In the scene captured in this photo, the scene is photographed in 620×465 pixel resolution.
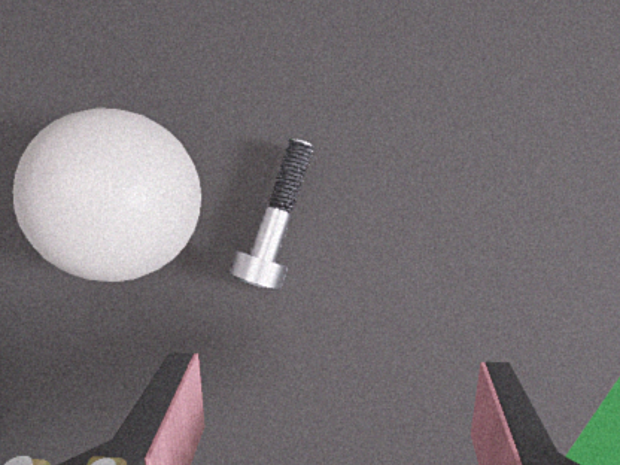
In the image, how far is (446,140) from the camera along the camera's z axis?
0.648 feet

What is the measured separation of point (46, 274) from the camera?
0.730 ft

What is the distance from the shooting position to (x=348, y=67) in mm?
208

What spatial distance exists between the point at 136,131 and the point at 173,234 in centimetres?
3.3

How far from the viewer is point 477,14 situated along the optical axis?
201 mm

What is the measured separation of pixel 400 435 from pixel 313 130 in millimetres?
114

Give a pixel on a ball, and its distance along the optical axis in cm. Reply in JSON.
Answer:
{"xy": [106, 194], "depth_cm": 16.2}

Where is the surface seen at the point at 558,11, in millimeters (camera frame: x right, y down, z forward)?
(89, -79, 195)

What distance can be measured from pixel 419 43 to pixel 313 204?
71 mm

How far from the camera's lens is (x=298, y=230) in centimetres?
20.5

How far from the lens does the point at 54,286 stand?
8.71 inches

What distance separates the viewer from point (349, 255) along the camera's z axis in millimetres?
200

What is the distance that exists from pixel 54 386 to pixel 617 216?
8.43 inches

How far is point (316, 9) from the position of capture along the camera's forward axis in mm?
213

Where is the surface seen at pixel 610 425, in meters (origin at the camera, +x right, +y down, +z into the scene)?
(0.100, 0.064, 0.178)

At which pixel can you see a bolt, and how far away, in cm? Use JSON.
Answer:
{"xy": [274, 222], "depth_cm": 19.2}
